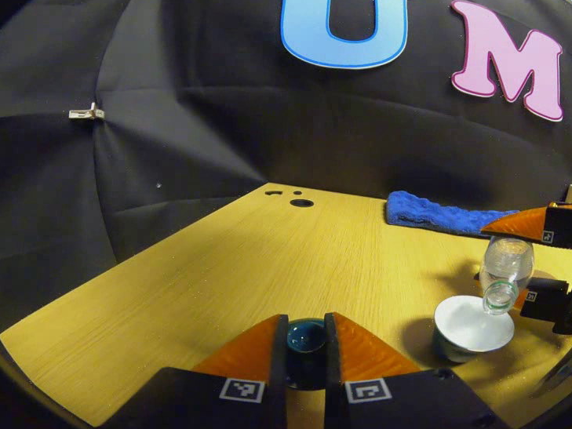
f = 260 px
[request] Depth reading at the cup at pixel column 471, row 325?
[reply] 15.1 cm
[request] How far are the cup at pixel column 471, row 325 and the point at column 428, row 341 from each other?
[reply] 5.1 cm
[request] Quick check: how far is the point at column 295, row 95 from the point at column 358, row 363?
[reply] 59.7 cm
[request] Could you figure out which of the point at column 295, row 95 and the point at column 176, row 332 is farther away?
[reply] the point at column 295, row 95
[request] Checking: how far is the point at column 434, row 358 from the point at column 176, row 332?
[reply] 23.7 cm
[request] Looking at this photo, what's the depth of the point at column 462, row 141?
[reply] 45.9 cm
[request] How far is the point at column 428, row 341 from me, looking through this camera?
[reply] 18.6 cm
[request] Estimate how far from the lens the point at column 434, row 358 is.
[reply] 16.3 cm
